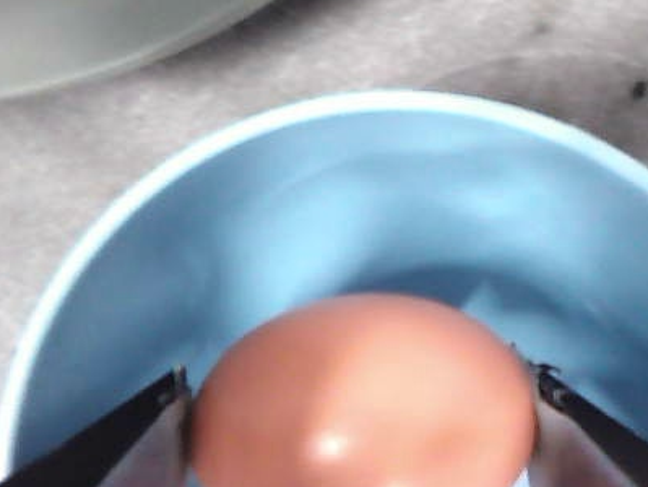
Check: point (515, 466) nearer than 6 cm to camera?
no
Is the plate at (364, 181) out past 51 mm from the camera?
yes
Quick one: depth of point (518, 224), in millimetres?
That's 125 mm.
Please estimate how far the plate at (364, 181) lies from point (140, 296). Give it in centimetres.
Looks like 4.3 cm.
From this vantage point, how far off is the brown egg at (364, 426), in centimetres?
I'd say 10.3 cm.
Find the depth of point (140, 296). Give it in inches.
Somewhere near 4.9 in.
